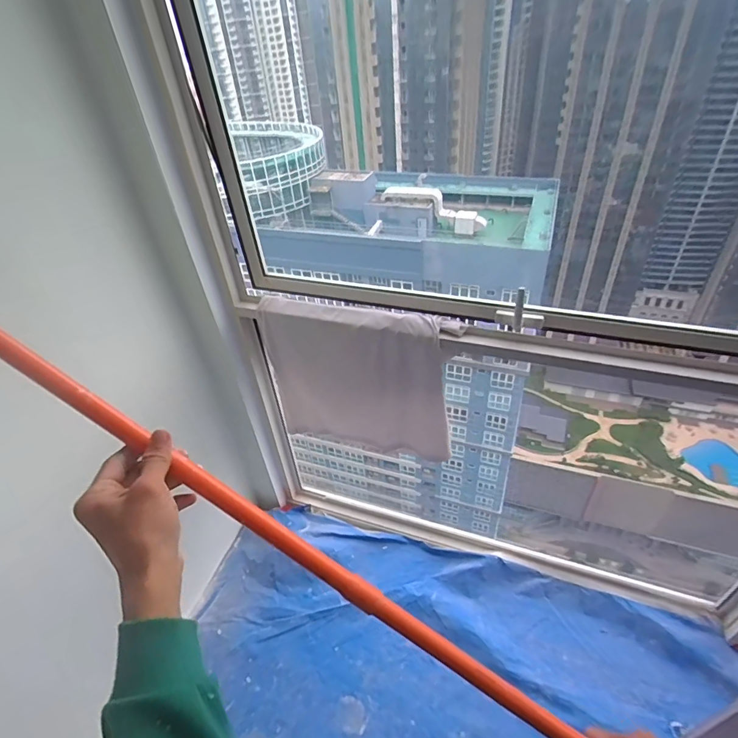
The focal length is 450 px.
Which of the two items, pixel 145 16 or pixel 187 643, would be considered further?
pixel 145 16

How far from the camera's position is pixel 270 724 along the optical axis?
1.250 meters

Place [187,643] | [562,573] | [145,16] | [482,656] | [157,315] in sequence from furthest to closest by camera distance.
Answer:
[562,573]
[482,656]
[157,315]
[145,16]
[187,643]

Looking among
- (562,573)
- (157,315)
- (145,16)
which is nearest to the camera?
(145,16)

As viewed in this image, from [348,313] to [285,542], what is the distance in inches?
29.12

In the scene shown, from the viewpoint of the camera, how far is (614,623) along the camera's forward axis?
138.4 centimetres

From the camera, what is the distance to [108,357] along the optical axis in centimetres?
118.7

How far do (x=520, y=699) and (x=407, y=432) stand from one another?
34.09 inches

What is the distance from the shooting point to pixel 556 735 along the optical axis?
1.425 ft

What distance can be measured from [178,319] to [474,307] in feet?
2.544

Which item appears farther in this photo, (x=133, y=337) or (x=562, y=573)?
(x=562, y=573)

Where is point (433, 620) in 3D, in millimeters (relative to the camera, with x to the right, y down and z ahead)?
(203, 796, 1418)

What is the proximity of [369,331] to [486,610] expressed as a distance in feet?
3.242

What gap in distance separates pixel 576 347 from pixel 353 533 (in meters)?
1.036

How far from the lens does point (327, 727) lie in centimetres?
124.5

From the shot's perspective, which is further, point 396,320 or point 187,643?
point 396,320

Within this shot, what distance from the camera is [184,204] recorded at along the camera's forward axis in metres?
1.043

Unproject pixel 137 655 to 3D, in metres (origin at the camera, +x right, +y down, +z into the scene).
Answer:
(-0.166, 0.206, 0.322)

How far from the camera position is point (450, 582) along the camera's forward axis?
1479 mm

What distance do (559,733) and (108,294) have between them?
1217 mm

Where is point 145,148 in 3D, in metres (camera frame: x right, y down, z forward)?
(-0.476, -0.468, 0.953)

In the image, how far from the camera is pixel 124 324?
117.4cm

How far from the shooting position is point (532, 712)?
1.416ft
